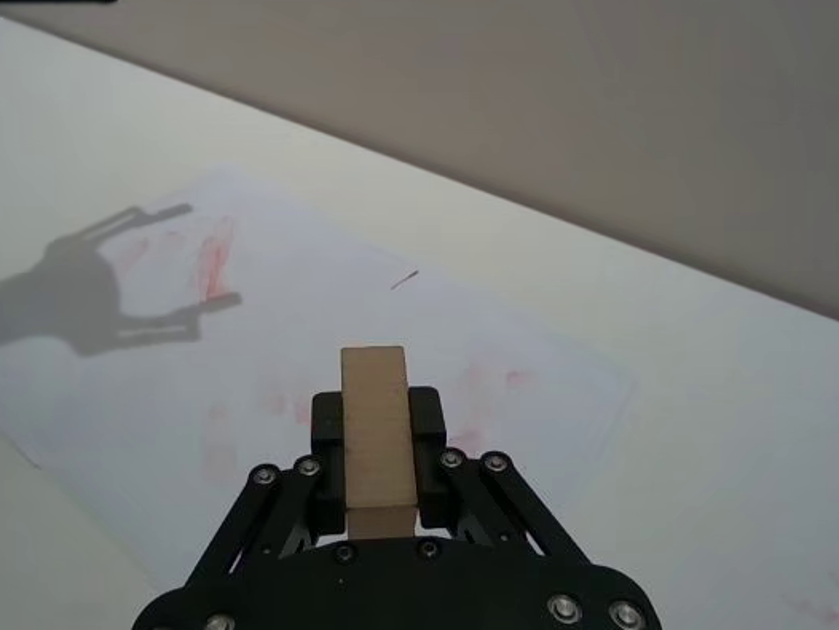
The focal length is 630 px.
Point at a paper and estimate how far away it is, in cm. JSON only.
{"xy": [153, 366], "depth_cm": 30.6}
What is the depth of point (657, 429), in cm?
29.5
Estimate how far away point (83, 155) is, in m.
0.428
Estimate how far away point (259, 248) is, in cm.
36.9
